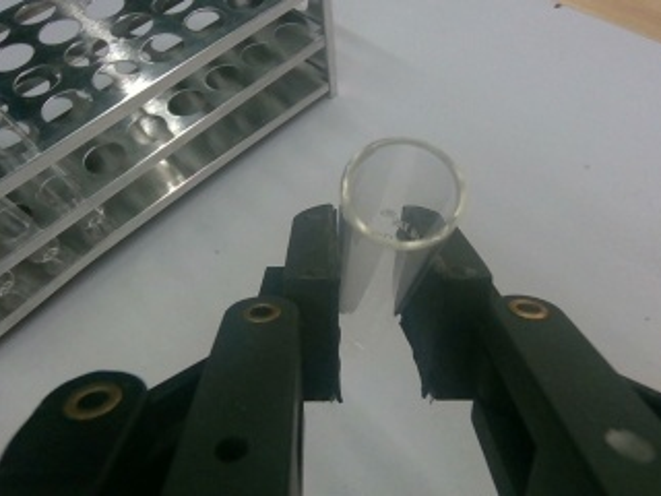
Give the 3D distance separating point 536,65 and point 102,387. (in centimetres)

About 30.0 cm, straight-line.

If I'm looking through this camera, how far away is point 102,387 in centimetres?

I'd say 6.1 cm.

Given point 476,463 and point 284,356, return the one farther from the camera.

Probably point 476,463.

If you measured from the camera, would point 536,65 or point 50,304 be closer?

The nearer one is point 50,304.

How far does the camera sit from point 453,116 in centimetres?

It's roughly 26.0 cm from the lens.

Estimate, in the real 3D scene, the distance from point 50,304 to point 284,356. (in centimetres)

Close to 19.9 cm.

